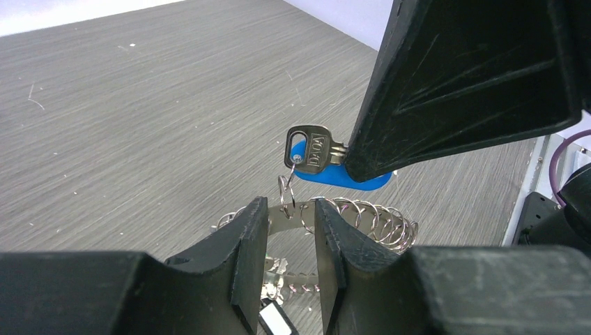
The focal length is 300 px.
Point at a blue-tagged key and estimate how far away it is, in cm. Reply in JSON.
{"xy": [316, 155], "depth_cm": 13.6}
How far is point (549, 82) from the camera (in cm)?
8.9
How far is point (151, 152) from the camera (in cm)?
35.2
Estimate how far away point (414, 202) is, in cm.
37.6
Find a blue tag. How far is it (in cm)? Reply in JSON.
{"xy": [333, 177], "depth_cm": 14.2}
